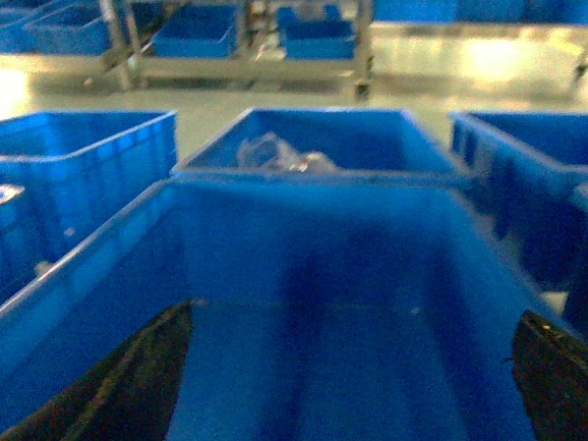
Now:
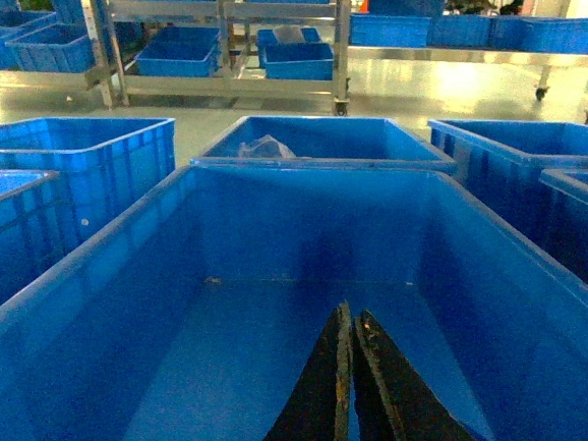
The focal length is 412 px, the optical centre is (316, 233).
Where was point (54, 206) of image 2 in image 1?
[18, 226]
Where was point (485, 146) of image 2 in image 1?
[511, 150]
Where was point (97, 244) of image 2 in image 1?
[15, 309]
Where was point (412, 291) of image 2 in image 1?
[416, 322]
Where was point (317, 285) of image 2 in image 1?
[311, 311]
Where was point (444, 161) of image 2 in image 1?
[458, 173]
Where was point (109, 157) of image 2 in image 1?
[94, 162]
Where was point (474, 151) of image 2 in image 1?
[498, 154]
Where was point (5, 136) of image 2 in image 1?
[1, 134]
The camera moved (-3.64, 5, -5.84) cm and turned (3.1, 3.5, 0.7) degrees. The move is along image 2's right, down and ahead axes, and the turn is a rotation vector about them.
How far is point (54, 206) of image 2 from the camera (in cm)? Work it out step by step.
Match in image 1: (18, 226)
Lens distortion: small
With the camera's turn undone = (18, 226) rotated by (-3.1, -3.5, -0.7) degrees = (-22, 252)
Shift in x = -22 - 54 = -76 px
Pixels from centre = -22 - 316 = -338 px
Depth = (focal length * move right - pixels from centre * move ahead) / shift = (412 * (-3.64) - (-338) * (-5.84)) / (-76) = (-1499.68 - 1973.92) / (-76) = -3473.6 / (-76) = 45.7 cm
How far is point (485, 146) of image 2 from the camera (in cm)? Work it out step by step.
Match in image 1: (511, 150)
Lens distortion: small
With the camera's turn undone = (511, 150) rotated by (-3.1, -3.5, -0.7) degrees = (479, 173)
Shift in y = 173 - 146 = 27 px
Pixels from centre = 173 - 233 = -60 px
Depth = (focal length * move down - pixels from centre * move ahead) / shift = (412 * 5 - (-60) * (-5.84)) / 27 = (2060 - 350.4) / 27 = 1709.6 / 27 = 63.3 cm
